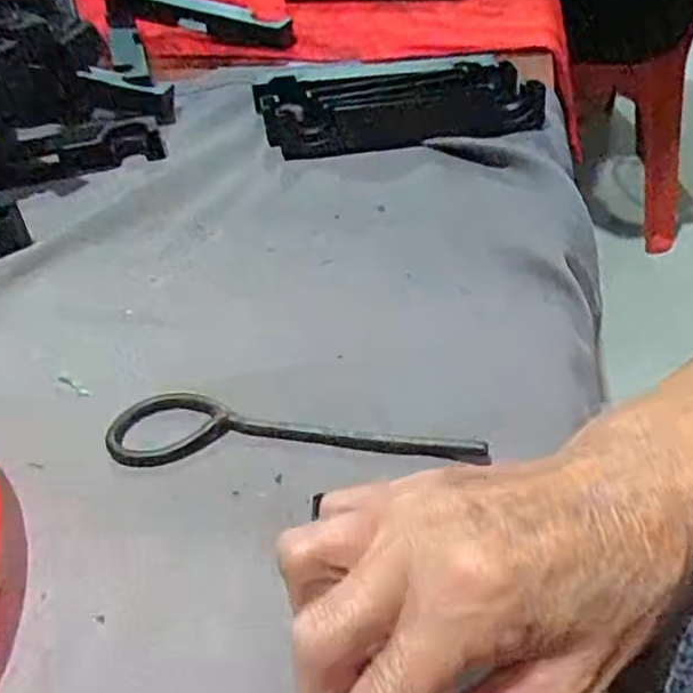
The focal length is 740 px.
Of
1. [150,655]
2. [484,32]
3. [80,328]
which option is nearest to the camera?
[150,655]

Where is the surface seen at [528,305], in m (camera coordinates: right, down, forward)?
(0.100, -0.023, 0.402)

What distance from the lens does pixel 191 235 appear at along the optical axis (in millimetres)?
476

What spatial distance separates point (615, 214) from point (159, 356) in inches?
51.34

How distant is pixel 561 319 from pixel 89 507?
0.833 ft

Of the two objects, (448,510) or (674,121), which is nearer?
(448,510)

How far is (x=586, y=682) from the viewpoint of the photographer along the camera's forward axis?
20.4cm

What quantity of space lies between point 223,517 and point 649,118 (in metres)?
1.28

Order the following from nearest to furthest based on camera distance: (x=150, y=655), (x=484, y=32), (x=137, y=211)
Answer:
(x=150, y=655) → (x=137, y=211) → (x=484, y=32)

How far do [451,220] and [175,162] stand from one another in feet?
0.72

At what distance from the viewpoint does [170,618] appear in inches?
11.22

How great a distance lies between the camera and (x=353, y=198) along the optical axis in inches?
19.37

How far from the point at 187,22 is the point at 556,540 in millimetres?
646

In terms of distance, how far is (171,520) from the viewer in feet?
1.04

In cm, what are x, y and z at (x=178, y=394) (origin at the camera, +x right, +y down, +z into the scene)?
(-8.3, 2.4, 36.6)

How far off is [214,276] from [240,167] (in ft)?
0.42

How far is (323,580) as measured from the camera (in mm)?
226

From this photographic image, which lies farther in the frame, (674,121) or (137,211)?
(674,121)

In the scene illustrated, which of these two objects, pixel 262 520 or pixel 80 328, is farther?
pixel 80 328

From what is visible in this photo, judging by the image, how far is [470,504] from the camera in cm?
21.2

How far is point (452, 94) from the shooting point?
0.54 m

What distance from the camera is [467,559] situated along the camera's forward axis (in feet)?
0.64

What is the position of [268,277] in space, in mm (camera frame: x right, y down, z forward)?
(-47, -41, 444)
